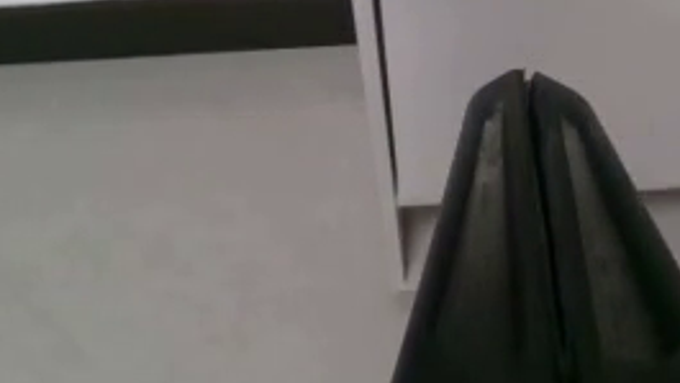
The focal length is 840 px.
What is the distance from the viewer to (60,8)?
66.7 cm

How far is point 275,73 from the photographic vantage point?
2.245 ft

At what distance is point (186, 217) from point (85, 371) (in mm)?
122

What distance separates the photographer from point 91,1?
0.660 metres

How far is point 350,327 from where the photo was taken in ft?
1.875

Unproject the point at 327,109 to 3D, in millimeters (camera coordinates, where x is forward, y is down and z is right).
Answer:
(663, -65, -9)

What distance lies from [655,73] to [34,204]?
1.510ft

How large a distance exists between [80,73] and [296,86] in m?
0.176

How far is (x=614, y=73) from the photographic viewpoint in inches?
15.05

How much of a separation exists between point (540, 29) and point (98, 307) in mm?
378

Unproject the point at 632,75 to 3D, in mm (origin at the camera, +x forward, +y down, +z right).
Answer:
(384, -55, 140)

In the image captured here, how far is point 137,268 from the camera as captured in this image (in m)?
0.612

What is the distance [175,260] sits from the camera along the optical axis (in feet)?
2.007

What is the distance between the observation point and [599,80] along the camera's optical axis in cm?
38.6

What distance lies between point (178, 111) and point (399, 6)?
1.201ft

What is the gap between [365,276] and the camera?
589 millimetres

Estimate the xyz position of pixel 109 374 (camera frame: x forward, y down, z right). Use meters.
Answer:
(0.575, 0.117, -0.146)
